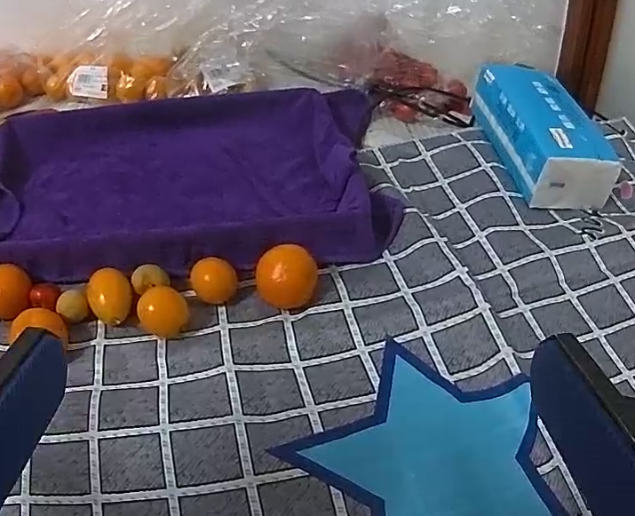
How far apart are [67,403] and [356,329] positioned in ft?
0.620

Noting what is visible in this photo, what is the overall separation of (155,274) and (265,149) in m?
0.191

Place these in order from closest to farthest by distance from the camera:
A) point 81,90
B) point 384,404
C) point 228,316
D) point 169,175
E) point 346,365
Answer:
point 384,404 → point 346,365 → point 228,316 → point 169,175 → point 81,90

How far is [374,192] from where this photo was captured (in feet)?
1.484

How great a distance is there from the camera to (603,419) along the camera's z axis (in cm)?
8.2

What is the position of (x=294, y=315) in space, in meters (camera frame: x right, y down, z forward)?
(-0.015, 0.039, 0.365)

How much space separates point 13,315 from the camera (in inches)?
13.58

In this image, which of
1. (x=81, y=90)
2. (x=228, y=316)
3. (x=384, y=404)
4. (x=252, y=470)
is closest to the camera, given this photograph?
(x=252, y=470)

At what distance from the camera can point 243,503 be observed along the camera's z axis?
0.876 feet

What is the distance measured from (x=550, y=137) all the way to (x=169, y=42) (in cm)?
42.5

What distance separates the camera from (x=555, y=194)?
42.9 cm

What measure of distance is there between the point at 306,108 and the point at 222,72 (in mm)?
113

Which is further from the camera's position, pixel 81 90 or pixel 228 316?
pixel 81 90

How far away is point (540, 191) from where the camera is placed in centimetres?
42.6

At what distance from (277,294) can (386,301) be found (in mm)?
75

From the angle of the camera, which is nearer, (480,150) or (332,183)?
(332,183)

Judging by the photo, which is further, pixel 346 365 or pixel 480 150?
pixel 480 150

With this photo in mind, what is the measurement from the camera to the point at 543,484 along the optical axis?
10.67 inches

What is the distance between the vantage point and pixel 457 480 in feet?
0.909

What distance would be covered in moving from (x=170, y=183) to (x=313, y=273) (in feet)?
0.588

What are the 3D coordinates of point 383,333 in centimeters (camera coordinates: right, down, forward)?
(4.3, 5.0, 35.3)

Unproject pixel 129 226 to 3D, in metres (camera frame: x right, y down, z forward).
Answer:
(-0.151, -0.023, 0.423)

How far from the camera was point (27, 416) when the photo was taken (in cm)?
9.0
